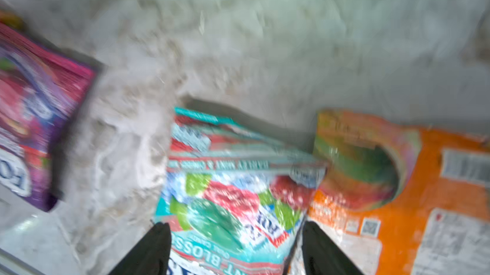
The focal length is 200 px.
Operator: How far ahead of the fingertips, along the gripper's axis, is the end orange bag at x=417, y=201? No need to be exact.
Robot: 3 cm
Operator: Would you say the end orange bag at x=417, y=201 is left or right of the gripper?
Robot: Right
